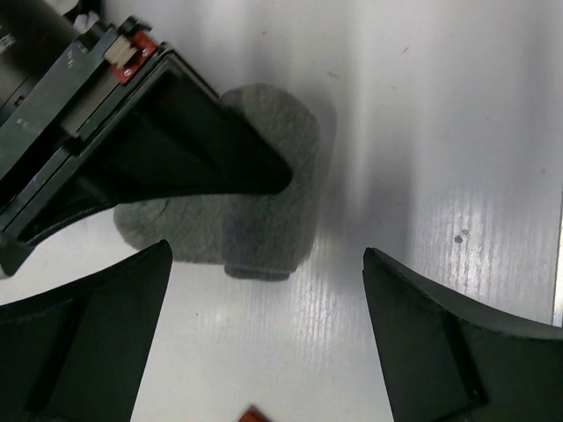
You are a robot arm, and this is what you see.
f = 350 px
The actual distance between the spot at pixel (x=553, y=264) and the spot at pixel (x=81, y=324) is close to 20.4 cm.
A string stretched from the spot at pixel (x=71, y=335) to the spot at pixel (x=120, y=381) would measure 3.4 cm.
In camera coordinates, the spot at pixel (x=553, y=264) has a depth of 16.9 cm.
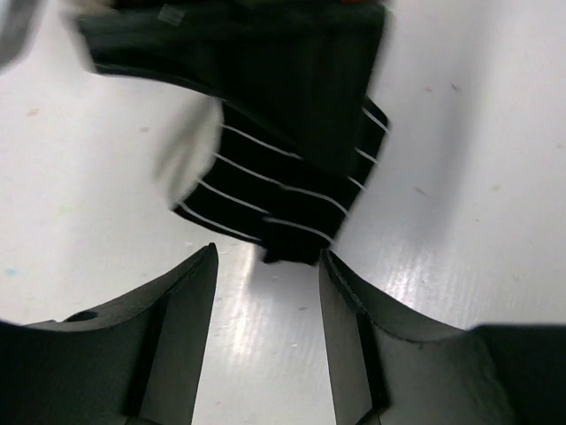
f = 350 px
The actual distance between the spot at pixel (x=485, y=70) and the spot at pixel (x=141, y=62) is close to 17.6 cm.
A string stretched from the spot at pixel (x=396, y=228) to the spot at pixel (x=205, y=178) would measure 11.1 cm.
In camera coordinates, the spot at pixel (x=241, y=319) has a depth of 20.7 cm.
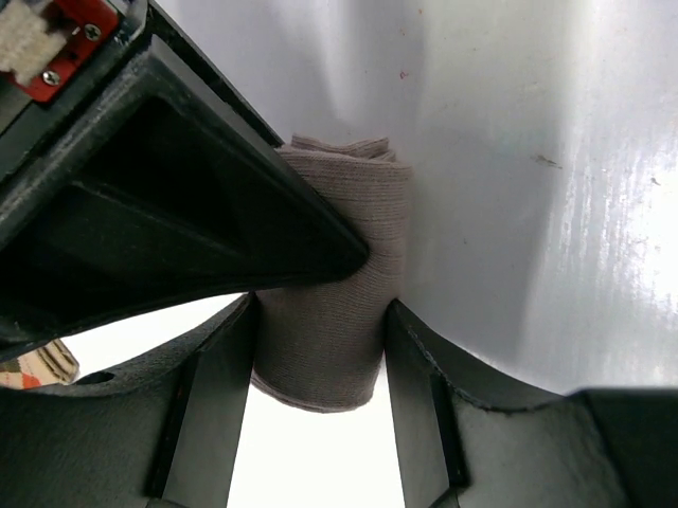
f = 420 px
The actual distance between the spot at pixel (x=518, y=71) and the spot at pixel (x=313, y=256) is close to 7.6 cm.
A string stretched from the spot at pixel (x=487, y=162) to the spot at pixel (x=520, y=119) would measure 1.5 cm.
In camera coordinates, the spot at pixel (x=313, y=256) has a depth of 11.1 cm.
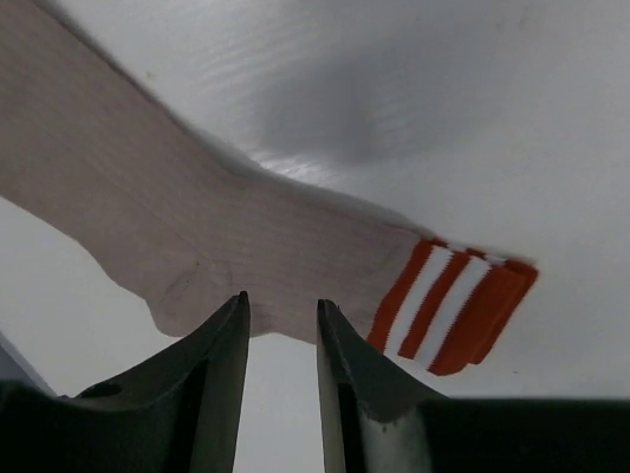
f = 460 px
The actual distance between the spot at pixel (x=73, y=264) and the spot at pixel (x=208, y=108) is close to 11.1 cm.
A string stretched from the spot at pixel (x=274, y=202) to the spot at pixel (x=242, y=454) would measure 19.4 cm.
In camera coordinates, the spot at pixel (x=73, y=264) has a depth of 22.9 cm.
